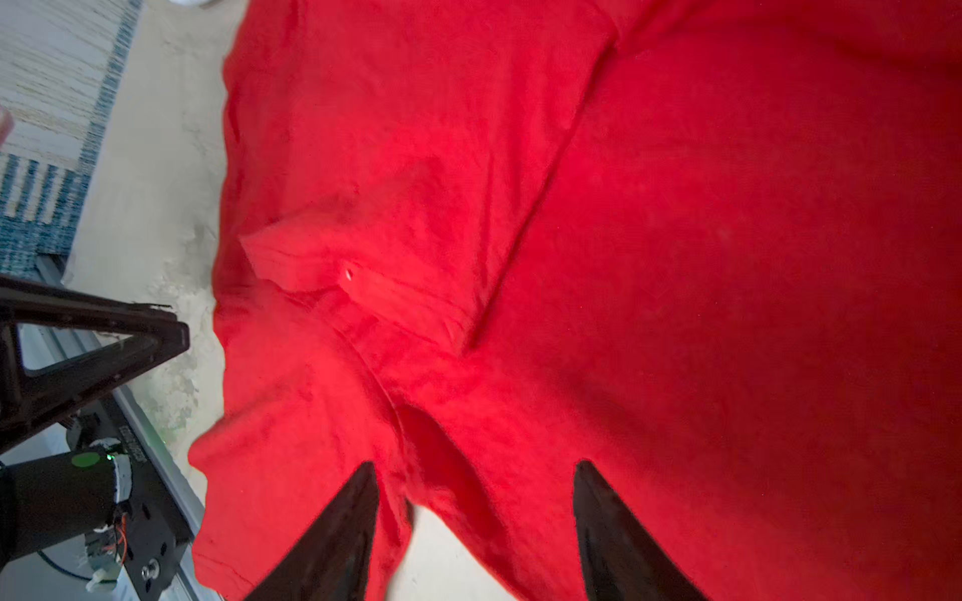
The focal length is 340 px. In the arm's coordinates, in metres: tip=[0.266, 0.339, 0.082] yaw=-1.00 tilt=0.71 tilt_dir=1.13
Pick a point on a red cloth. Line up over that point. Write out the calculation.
Red cloth: at (716, 334)
Where the gripper would land: (530, 432)
Offset right in the picture ≈ 0.072 m
Offset up in the picture ≈ 0.040 m
Picture right, in the arm's axes = (cos(yaw), sin(yaw)) = (cos(-1.00), sin(-1.00)) = (0.540, -0.841)
Picture up, in the arm's axes = (-sin(yaw), cos(yaw)) = (0.841, 0.540)
Move = offset right × picture right + offset up × picture up = 0.072 × (0.540, -0.841) + 0.040 × (0.841, 0.540) = (0.073, -0.039) m
Goal = tip + move = (0.266, 0.339) + (0.073, -0.039) = (0.339, 0.300) m
Distance to move = √(0.073² + (-0.039)²) = 0.083 m
Lined up before the move (within 0.02 m)? 0.083 ≥ 0.02, so no
